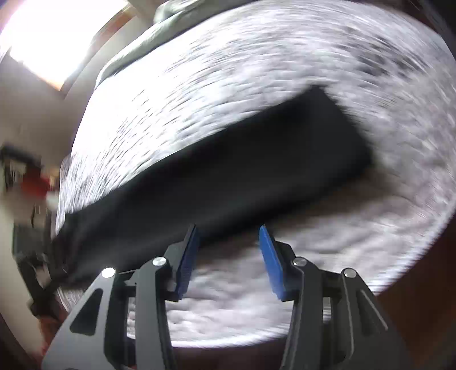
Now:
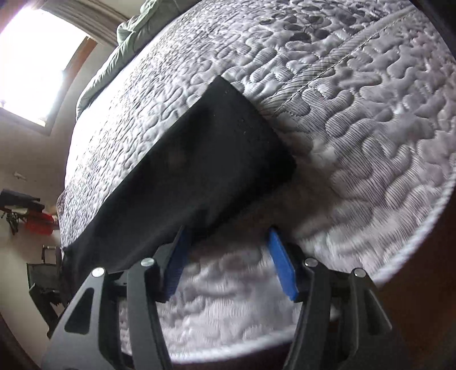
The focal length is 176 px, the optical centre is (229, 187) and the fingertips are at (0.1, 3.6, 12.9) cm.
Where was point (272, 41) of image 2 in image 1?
[347, 66]
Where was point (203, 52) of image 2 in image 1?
[278, 53]
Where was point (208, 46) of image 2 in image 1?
[283, 49]
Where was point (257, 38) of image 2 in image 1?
[334, 59]
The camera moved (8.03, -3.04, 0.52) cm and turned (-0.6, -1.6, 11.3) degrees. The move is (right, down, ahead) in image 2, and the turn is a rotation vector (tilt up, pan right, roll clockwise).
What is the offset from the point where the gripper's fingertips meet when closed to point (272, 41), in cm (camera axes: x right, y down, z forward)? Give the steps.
Match in image 1: (347, 66)
Lens distortion: too large to triangulate
Estimated depth ~ 13.6 cm
Right of the camera ~ 4.6 cm
Down from the camera ~ -15.9 cm
Offset = (right, down, depth) - fingertips = (4.6, -15.9, 13.6) - (0.1, 3.6, 12.9) = (4.5, -19.5, 0.7) cm
Between the fingers? no
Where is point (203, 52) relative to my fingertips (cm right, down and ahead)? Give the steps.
Match in image 1: (278, 53)
Lens distortion: too large to triangulate
Estimated depth ~ 18.8 cm
Right of the camera ~ -3.6 cm
Down from the camera ~ -18.8 cm
Offset = (right, down, depth) - fingertips = (-3.6, -18.8, 18.8) - (0.1, 3.6, 12.9) = (-3.7, -22.4, 5.9) cm
Between the fingers? no
